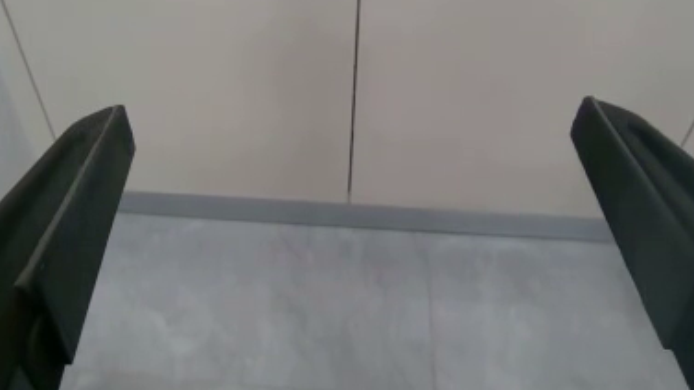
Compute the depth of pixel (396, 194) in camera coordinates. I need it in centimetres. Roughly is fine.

88 centimeters

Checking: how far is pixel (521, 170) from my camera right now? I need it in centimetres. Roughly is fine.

83 centimeters

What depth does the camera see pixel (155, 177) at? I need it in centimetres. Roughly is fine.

85 centimeters

